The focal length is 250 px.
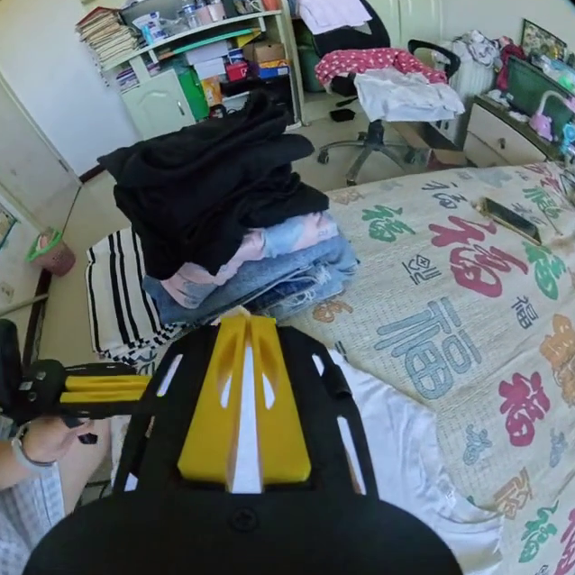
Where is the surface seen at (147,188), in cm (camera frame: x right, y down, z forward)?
(-11.1, -8.5, 18.1)

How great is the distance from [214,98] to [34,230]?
1.49m

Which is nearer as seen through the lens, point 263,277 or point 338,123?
point 263,277

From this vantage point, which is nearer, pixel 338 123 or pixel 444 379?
pixel 444 379

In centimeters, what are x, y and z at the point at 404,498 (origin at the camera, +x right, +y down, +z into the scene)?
(15.1, 23.7, 21.7)

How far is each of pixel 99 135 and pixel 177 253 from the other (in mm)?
2262

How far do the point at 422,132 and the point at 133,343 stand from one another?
1.69 m

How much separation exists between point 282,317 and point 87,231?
1654mm

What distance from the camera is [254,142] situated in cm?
20.9

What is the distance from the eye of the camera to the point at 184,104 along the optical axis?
1.28 meters

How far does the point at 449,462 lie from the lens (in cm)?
23.6

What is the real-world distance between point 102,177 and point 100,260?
2019mm

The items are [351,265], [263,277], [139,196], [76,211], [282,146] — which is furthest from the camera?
[76,211]

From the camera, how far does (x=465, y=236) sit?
432 millimetres

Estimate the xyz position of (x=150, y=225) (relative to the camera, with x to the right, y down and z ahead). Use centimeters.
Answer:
(-12.1, -5.9, 20.4)

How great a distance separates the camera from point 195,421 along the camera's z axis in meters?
0.06

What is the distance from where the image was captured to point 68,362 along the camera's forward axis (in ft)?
2.75

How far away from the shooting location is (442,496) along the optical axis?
8.34 inches

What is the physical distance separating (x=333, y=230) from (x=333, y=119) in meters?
1.73

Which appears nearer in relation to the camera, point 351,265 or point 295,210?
point 295,210

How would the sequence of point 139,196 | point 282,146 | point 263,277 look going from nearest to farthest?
1. point 139,196
2. point 282,146
3. point 263,277

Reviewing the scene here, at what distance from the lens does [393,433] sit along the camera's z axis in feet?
0.87

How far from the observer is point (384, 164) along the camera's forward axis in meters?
1.24
